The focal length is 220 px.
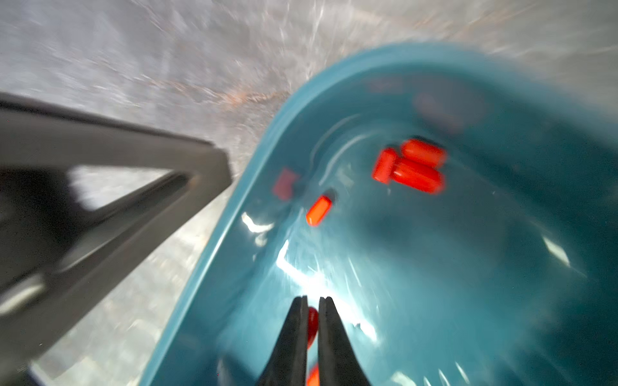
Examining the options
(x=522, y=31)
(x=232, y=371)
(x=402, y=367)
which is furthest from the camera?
(x=232, y=371)

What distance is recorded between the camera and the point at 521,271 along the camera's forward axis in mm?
113

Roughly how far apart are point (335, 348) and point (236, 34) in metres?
0.167

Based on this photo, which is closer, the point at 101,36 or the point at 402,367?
the point at 402,367

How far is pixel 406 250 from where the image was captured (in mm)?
126

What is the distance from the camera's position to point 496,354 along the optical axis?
0.118 meters

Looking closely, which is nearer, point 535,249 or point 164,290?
point 535,249

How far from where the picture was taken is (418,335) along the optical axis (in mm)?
129

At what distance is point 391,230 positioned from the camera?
0.127 m

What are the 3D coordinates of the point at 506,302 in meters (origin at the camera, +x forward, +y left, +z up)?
(0.115, -0.105, -0.057)

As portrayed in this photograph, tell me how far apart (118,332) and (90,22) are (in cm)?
24.4

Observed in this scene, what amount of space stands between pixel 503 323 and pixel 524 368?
0.020m

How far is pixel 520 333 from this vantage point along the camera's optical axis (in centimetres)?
11.4

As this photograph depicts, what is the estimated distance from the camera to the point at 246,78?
0.465 feet

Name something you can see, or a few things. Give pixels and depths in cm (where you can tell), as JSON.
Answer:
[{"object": "single sleeve", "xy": [319, 210], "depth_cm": 13.1}, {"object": "pinched sleeve", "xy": [312, 322]}]

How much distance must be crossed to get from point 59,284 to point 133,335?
0.599 feet

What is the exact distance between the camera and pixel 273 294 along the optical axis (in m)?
0.150

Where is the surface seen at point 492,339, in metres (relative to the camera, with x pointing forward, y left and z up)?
(0.118, -0.100, -0.077)
